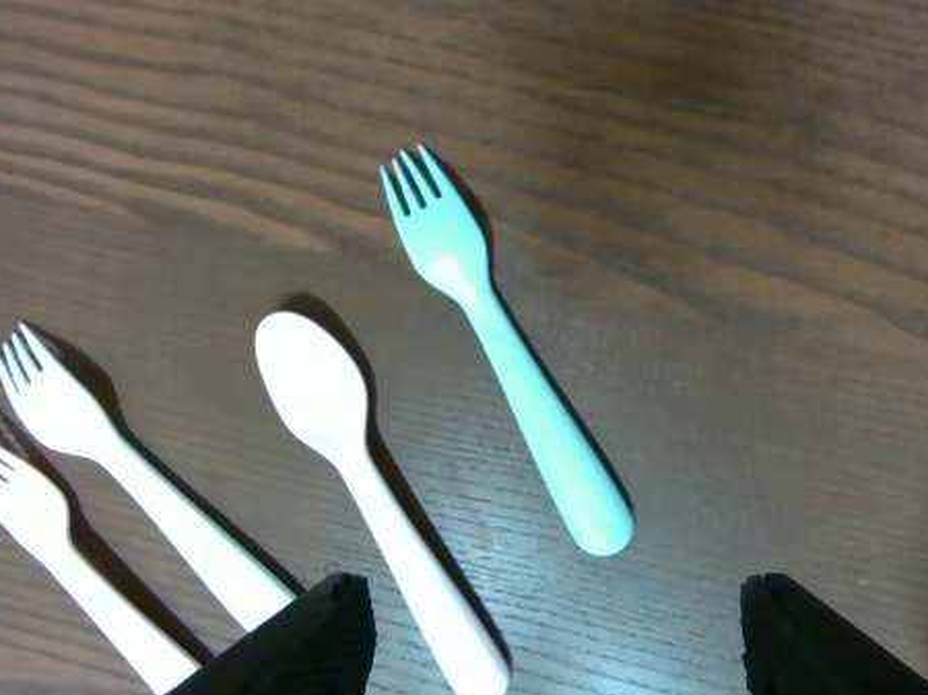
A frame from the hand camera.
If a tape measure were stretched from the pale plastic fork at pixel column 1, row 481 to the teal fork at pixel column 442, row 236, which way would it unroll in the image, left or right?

right

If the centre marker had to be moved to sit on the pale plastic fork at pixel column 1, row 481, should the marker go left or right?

left

